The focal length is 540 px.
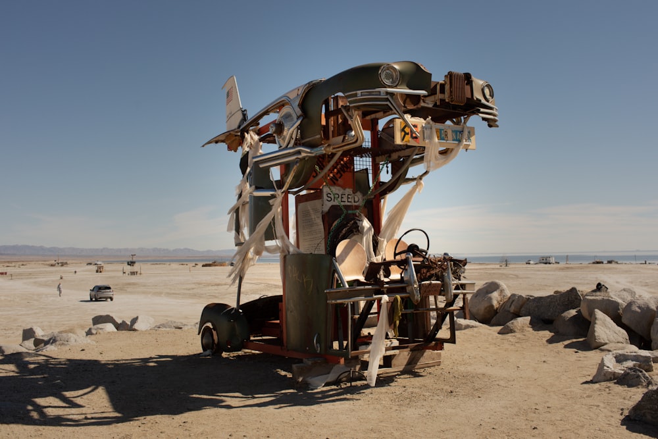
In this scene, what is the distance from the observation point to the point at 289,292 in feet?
31.5

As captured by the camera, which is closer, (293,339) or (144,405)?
(144,405)

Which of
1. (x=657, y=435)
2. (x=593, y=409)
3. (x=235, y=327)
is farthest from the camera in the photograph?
(x=235, y=327)

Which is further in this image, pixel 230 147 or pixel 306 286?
pixel 230 147

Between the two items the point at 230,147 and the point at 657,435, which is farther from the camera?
the point at 230,147

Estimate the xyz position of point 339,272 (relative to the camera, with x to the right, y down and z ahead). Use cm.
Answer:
(17, 82, 830)

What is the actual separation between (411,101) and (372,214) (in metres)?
3.03

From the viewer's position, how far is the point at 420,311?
353 inches

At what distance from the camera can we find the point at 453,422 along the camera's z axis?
657cm

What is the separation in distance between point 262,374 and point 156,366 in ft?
8.00

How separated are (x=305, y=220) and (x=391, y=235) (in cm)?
170

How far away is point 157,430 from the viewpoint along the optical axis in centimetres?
671

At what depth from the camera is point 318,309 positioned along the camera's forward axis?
29.5 ft

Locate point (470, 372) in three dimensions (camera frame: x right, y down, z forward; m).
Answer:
(2.47, 2.66, 9.41)

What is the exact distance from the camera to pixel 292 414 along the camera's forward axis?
720cm

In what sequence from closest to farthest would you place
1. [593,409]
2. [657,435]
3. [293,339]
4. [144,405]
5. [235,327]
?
[657,435] < [593,409] < [144,405] < [293,339] < [235,327]

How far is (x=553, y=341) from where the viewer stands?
11766 millimetres

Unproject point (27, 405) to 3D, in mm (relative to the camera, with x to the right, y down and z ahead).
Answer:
(-4361, 2682, 7793)

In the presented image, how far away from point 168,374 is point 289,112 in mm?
5366

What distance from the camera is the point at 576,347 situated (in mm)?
11031

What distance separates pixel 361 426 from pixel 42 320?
72.0 ft

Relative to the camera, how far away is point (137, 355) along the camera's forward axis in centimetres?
1216

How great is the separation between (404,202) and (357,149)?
1.50 meters
